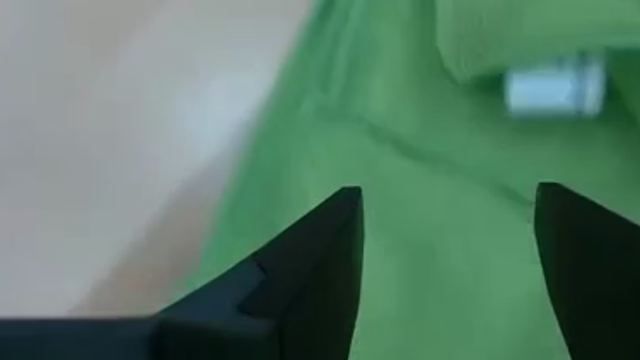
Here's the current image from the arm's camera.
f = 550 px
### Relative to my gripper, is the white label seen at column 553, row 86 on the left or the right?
right

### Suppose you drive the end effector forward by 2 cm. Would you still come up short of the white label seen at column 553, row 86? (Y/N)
Y

